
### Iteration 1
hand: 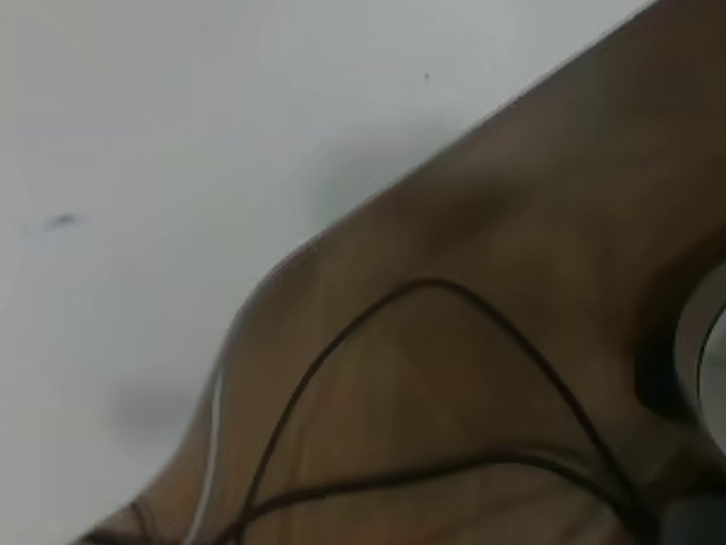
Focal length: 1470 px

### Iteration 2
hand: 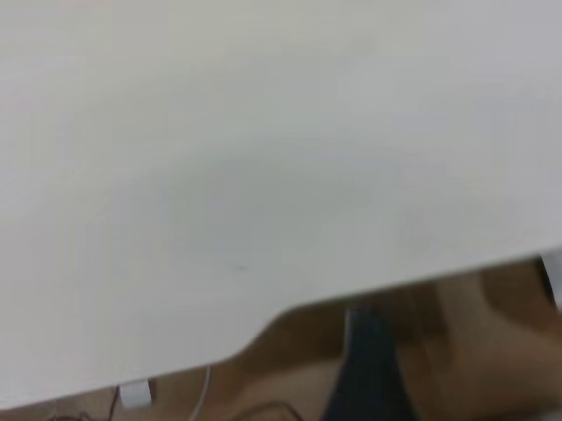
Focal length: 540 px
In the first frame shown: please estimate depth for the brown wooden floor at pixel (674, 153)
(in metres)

1.35 meters

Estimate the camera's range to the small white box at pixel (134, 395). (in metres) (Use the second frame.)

0.36 meters

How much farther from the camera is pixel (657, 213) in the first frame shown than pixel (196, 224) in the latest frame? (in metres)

0.97 meters

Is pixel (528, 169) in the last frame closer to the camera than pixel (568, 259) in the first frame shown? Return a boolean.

true

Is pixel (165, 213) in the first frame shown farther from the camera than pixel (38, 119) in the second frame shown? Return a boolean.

false

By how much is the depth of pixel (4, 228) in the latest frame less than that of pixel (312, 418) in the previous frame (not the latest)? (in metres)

1.02 meters

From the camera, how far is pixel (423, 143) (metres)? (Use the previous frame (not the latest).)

0.30 meters

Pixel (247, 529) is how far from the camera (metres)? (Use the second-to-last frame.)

1.45 meters

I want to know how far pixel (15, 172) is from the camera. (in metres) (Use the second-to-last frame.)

0.31 meters

